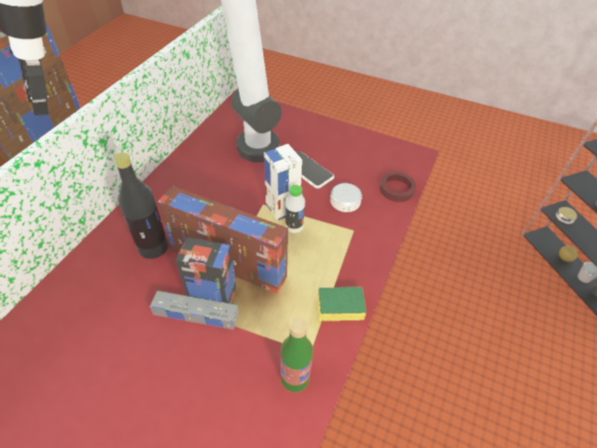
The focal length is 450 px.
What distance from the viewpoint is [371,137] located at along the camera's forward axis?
1.456 metres

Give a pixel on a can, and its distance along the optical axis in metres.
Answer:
(345,197), 1.227 metres

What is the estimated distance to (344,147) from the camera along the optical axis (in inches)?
55.95

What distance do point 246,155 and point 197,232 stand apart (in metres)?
0.407

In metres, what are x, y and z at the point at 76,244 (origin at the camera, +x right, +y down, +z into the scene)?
(-0.564, 0.051, 1.135)

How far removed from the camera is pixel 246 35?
106.6 cm

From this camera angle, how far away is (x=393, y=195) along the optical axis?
4.122 ft

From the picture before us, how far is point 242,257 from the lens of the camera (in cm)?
100.5

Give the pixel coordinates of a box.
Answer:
(233, 229)

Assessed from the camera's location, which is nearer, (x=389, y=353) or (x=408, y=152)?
(x=408, y=152)

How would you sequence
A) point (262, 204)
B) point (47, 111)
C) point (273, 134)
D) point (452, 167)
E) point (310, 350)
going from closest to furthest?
1. point (310, 350)
2. point (47, 111)
3. point (262, 204)
4. point (273, 134)
5. point (452, 167)

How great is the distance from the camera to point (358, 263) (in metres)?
1.126

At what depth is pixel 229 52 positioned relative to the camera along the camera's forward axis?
4.865 feet

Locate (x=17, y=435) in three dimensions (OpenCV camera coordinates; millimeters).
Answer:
(-531, 399, 842)

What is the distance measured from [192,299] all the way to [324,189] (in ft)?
1.664

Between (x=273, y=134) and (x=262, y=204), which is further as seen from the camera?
(x=273, y=134)

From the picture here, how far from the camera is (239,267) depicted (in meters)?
1.045

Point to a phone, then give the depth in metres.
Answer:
(313,172), 1.328 metres

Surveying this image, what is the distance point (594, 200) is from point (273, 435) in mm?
1835

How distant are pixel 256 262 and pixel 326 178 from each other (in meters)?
0.421
